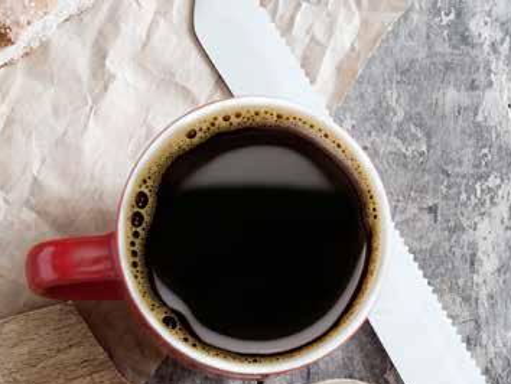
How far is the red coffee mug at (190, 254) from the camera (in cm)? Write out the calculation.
Opposite edges: (25, 257), (386, 257)
True span ≈ 12.0 cm
Apparent span = 386 - 25 = 361 px
Focal length ≈ 2500 px
Distance from the camera = focal length * true span / apparent span = 2500 * 12.0 / 361 = 83.1 cm
